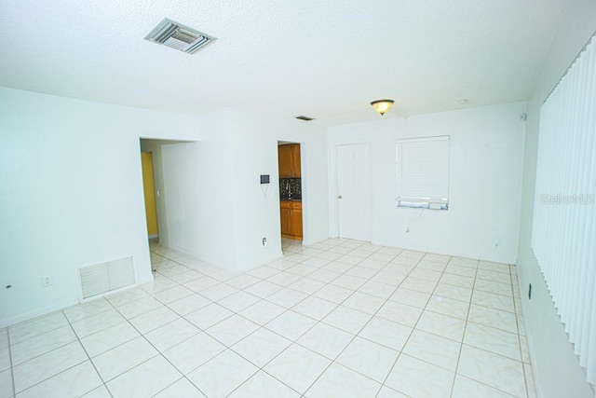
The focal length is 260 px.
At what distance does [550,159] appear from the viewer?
5.93ft

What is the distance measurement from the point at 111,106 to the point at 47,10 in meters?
2.15

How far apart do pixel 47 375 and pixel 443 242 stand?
514cm

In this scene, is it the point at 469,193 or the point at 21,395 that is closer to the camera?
the point at 21,395

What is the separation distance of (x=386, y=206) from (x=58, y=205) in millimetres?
4882

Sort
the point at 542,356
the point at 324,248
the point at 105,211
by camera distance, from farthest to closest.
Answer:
1. the point at 324,248
2. the point at 105,211
3. the point at 542,356

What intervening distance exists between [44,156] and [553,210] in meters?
4.60

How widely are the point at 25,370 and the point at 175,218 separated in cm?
316

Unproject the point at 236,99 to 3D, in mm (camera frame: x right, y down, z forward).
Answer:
(-770, -1239, 3293)

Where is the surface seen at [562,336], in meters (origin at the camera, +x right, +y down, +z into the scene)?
(1.32, 0.69, 1.32)

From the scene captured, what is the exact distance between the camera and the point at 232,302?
312cm

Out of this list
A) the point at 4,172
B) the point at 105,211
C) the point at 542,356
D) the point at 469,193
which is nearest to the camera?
the point at 542,356

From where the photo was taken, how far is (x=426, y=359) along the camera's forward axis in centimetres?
212

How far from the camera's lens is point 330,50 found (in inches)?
80.0

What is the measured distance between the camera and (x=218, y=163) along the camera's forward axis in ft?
13.0

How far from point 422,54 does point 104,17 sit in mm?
2209

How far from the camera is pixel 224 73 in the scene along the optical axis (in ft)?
7.91

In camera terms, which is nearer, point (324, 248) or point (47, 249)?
point (47, 249)

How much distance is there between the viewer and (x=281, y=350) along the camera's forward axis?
2256 mm

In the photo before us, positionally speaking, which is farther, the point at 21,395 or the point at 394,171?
the point at 394,171

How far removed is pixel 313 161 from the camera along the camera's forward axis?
5352mm

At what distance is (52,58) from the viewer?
2020 millimetres

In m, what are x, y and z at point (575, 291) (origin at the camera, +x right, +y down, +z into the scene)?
(1.16, 0.39, 1.11)
